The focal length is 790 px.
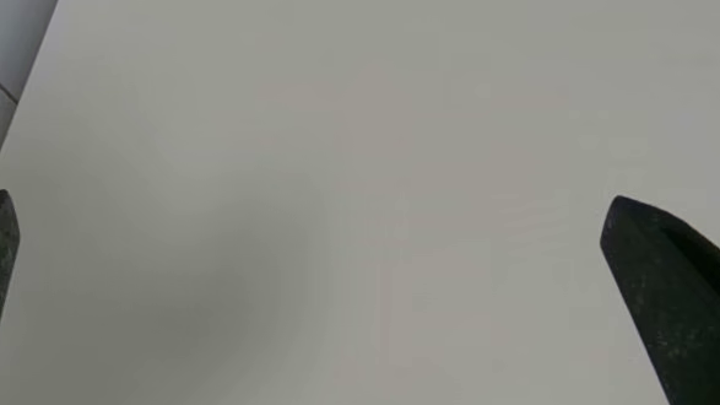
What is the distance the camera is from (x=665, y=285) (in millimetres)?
112

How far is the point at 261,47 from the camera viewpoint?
0.349 m

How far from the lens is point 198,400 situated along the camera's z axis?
29.7 cm

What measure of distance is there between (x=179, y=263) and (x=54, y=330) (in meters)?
0.059

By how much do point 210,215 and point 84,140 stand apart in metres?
0.070

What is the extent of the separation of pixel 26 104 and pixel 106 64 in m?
0.041

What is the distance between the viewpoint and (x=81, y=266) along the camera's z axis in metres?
0.319

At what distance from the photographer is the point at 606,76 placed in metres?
0.333

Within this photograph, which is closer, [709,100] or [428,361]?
[428,361]

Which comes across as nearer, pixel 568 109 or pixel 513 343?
pixel 513 343

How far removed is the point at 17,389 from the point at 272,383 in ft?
0.346

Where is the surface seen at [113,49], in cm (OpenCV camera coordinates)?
(-11.3, -7.0, 35.4)

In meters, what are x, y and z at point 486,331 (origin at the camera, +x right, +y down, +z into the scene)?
(0.046, 0.048, 0.301)

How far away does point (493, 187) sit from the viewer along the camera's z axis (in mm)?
320

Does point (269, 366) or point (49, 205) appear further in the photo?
point (49, 205)

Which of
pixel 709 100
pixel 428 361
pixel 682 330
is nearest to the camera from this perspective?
pixel 682 330

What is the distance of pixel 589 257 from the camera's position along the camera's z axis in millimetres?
309

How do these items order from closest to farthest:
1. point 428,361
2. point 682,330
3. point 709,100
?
1. point 682,330
2. point 428,361
3. point 709,100

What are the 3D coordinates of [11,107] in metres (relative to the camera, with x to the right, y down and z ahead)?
(-0.167, -0.046, 0.362)

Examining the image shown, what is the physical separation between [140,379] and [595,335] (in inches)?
6.78

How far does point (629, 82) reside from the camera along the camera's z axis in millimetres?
332

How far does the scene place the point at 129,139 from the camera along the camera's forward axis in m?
0.337

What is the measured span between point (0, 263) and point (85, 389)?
0.212 metres
